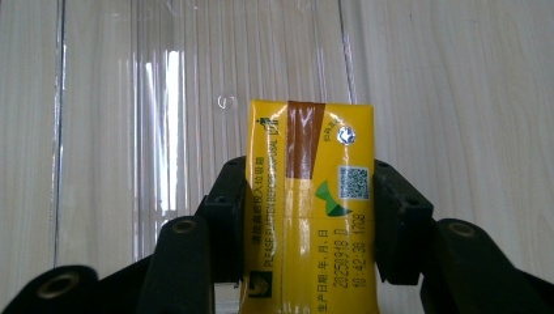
How far off is the surface at 46,69 from the yellow carton near 309,209?
26.8 cm
The yellow carton near 309,209 is how far from the camera?
6.9 cm
Check whether the distance from the camera to the surface at 46,69 exceeds 10 cm.
yes
what depth is the surface at 516,130 at
22.1 cm
Given the surface at 426,127 and the surface at 275,300, return the one closer to the camera.
the surface at 275,300
Give me the direct distance from the surface at 229,132 to the surface at 275,300.
16.8 cm
How far back from the lens is the surface at 229,132?
22.2 cm
What is the distance between the surface at 89,228 and the surface at 175,28, measured point to point?
17.2 cm
